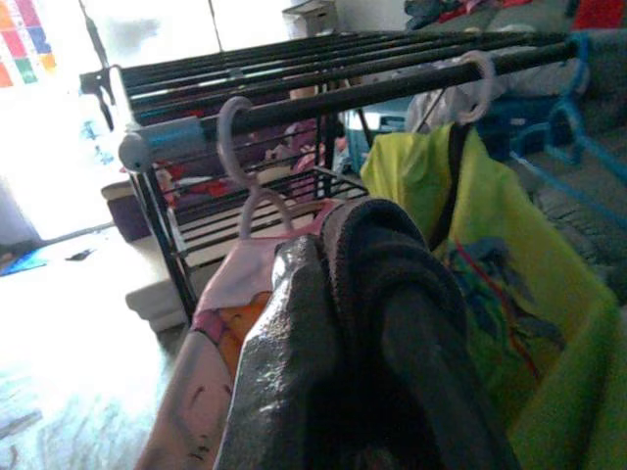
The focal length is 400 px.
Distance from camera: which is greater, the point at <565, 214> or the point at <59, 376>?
the point at <59, 376>
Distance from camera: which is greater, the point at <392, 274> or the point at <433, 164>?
the point at <433, 164>
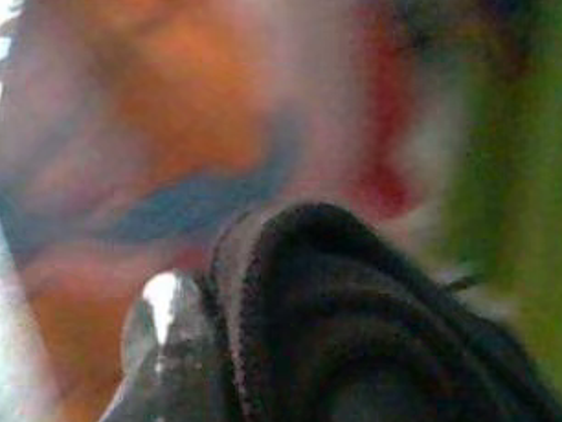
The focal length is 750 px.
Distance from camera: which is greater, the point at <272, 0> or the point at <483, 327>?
the point at <272, 0>
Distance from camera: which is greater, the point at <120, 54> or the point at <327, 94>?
the point at <327, 94>
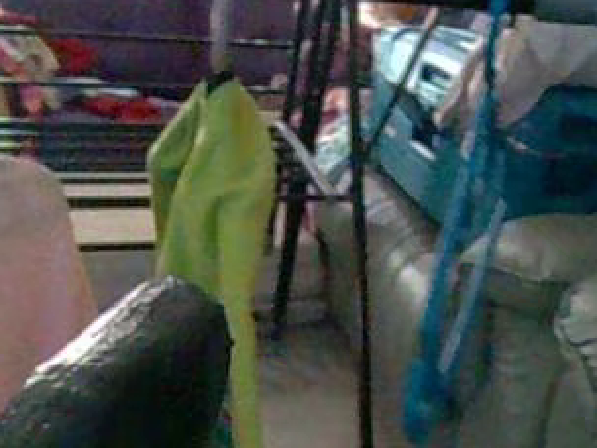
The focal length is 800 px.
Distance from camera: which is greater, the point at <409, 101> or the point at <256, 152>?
the point at <409, 101>
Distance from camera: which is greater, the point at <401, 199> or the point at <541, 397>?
the point at <401, 199>
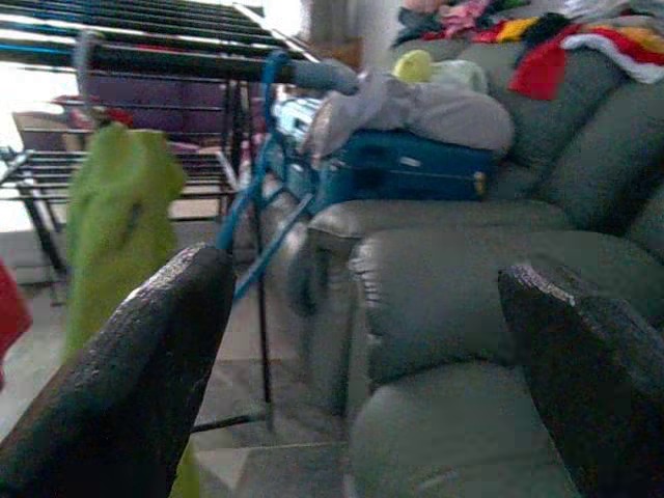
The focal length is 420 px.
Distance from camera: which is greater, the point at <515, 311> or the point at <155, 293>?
the point at <515, 311>
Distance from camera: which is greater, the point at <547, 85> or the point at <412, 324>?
the point at <547, 85>
